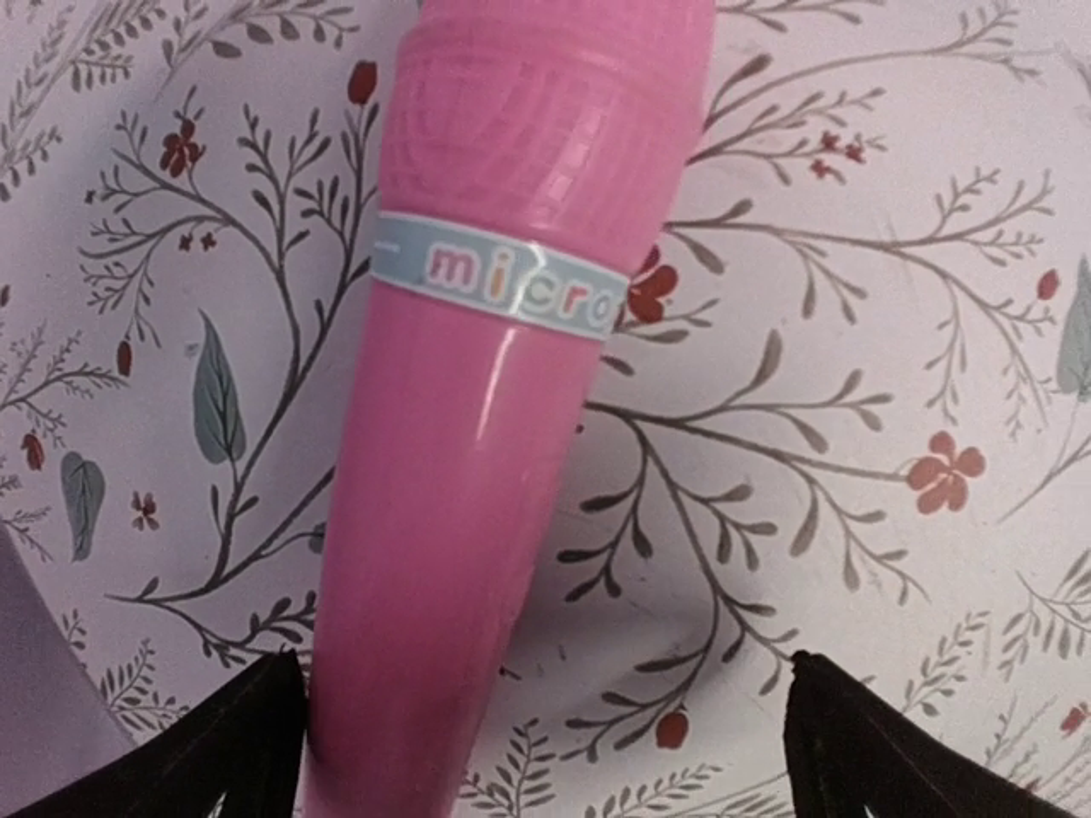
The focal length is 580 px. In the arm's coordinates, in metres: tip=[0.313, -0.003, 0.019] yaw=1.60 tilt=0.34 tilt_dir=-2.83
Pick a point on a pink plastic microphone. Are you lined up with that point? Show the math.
Pink plastic microphone: at (542, 126)
Going straight down, the gripper lands at: (551, 645)
Error right in the image ≈ 0.003 m
Error up in the image ≈ 0.089 m
Image right, in the arm's axes = (cos(yaw), sin(yaw)) = (cos(1.60), sin(1.60)) = (-0.029, 1.000)
Image up, in the arm's axes = (-sin(yaw), cos(yaw)) = (-1.000, -0.029)
Move = error right * image right + error up * image up = 0.003 * (-0.029, 1.000) + 0.089 * (-1.000, -0.029) = (-0.089, 0.000) m
Goal = tip + move = (0.313, -0.003) + (-0.089, 0.000) = (0.224, -0.003) m
Distance to move = sqrt((-0.089)^2 + 0.000^2) = 0.089 m
Lined up (within 0.02 m)? 0.089 >= 0.02, so no
